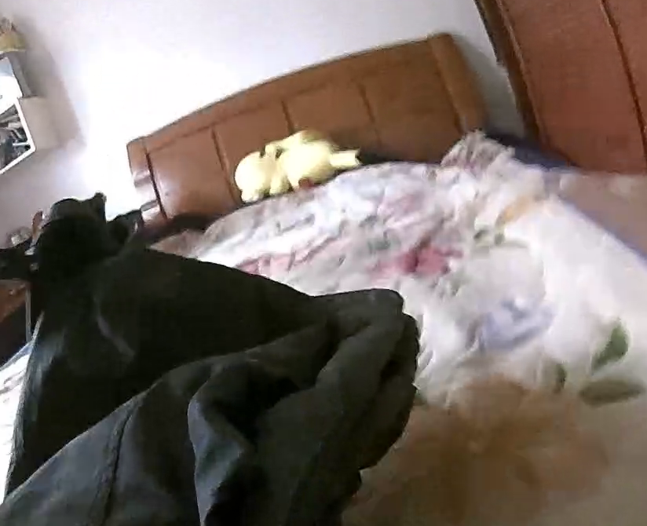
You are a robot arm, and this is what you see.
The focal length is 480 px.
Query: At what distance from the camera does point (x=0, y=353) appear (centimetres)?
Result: 152 centimetres
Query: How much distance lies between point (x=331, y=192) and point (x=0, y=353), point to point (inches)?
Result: 51 inches
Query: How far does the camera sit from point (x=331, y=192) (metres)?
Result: 1.50 metres
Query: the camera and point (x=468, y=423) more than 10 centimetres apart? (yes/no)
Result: yes
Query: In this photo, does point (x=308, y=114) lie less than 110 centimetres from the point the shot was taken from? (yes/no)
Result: no
